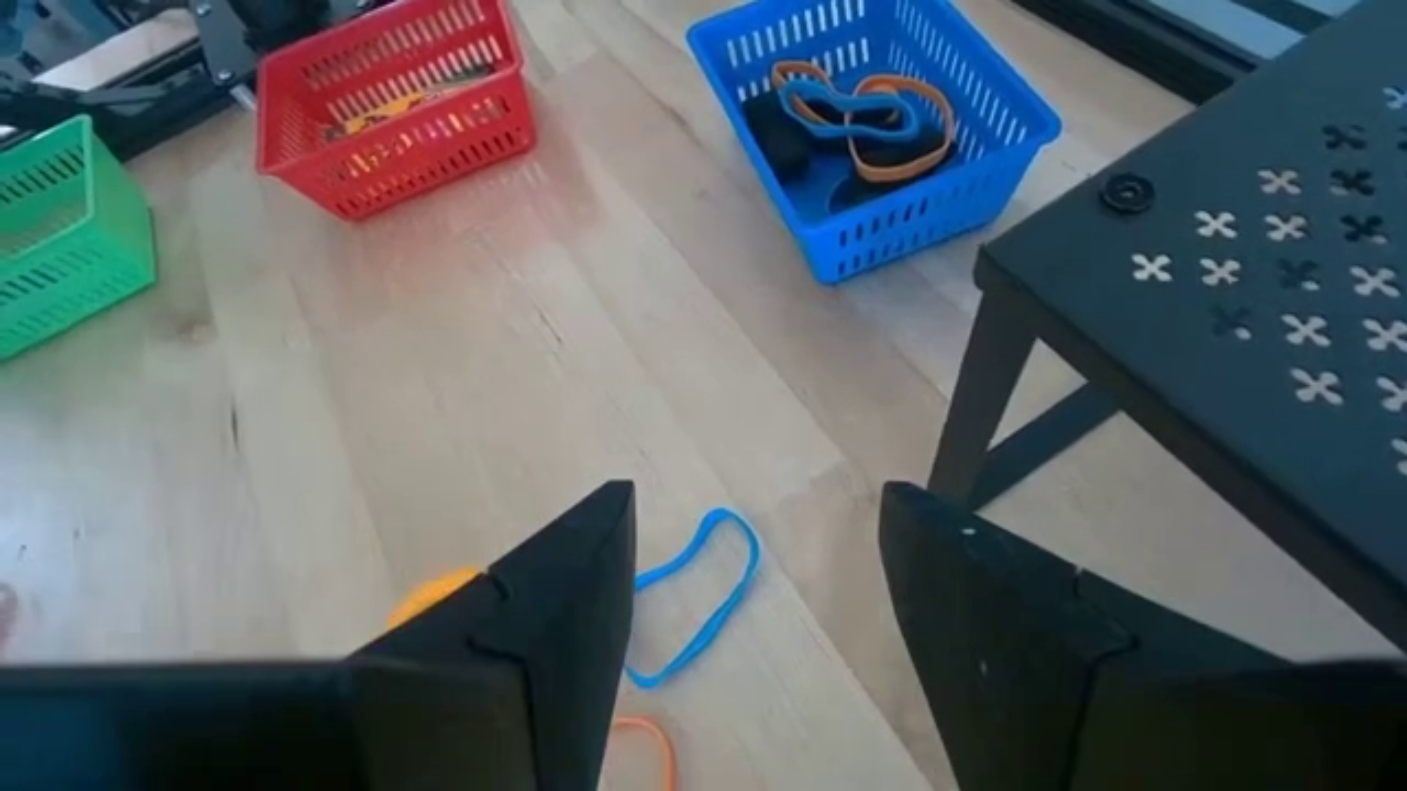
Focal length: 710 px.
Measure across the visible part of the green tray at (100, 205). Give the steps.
Physical size ~ 12.8 cm
Opposite edges: (78, 117), (78, 321)
Apparent size = 321 - 117 = 204 px
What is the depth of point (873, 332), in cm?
31.3
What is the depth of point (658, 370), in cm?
32.8
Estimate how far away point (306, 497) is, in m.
0.333
